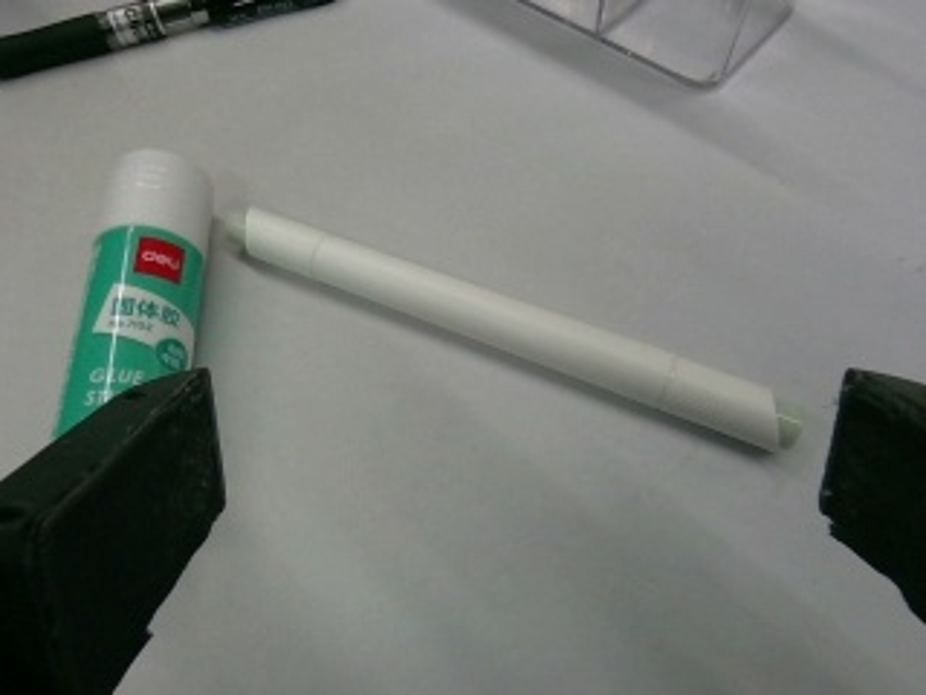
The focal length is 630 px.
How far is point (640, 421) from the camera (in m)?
0.14
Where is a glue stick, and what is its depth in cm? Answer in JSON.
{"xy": [131, 346], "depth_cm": 13.1}
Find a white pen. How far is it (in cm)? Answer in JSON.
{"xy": [623, 366], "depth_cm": 14.2}
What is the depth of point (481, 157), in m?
0.19
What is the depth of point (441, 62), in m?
0.21
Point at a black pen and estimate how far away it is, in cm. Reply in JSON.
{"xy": [94, 36], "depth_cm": 21.0}
